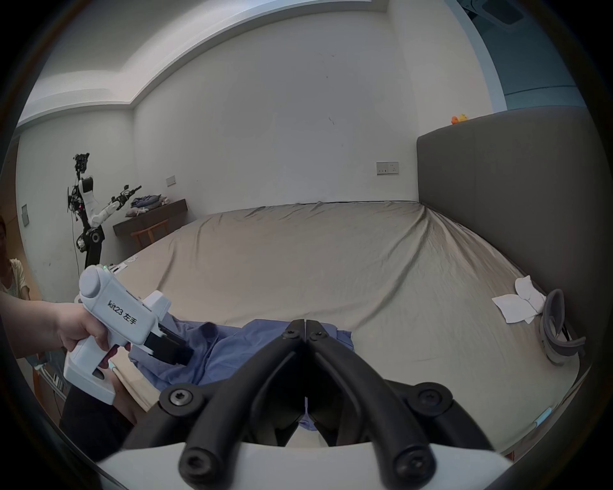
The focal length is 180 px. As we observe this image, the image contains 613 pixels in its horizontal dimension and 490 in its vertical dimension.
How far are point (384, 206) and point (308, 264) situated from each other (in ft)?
2.727

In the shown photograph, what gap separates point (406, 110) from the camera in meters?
0.985

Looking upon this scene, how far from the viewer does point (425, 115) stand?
881 millimetres

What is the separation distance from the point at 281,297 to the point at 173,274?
497 millimetres

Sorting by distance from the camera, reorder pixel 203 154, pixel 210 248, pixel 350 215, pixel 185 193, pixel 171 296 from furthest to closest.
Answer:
1. pixel 185 193
2. pixel 203 154
3. pixel 350 215
4. pixel 210 248
5. pixel 171 296

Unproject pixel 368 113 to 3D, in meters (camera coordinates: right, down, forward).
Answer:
(0.461, -0.988, 1.069)

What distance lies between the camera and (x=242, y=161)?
55.44 inches

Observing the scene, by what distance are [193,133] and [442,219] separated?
7.072 ft

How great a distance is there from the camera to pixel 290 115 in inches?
46.49

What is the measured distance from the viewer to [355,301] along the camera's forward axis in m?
0.381

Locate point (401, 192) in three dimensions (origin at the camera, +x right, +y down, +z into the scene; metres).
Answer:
(0.748, -0.420, 1.265)

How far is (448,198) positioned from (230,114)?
1758 mm

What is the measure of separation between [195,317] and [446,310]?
575 mm

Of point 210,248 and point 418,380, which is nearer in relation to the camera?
point 418,380

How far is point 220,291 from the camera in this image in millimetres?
472

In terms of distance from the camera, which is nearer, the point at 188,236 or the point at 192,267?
the point at 192,267

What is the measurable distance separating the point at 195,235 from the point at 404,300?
47.91 inches

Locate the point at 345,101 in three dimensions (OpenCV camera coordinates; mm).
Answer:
(296, -1083, 1062)

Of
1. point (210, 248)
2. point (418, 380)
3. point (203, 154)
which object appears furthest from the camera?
point (203, 154)

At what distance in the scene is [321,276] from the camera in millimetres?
488

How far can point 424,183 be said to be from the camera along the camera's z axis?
3.471ft

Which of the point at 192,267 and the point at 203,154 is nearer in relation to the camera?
the point at 192,267

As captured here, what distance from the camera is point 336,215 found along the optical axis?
1.039 meters
